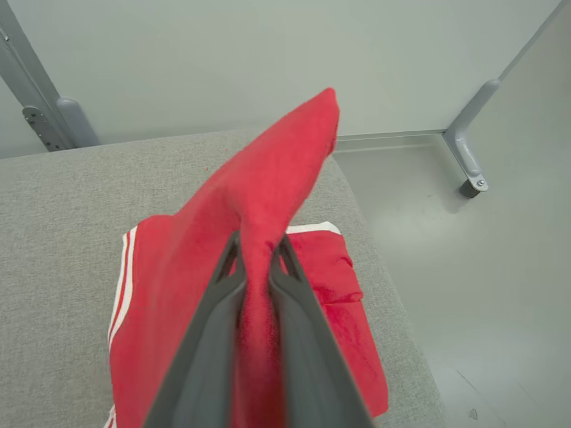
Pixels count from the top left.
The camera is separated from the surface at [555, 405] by 62 cm.
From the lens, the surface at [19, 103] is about 49 cm away.
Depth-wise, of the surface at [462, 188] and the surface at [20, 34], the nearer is the surface at [20, 34].
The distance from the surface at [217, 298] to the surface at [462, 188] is 100 cm.
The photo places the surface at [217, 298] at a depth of 7 cm.
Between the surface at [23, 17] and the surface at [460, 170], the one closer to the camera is the surface at [23, 17].
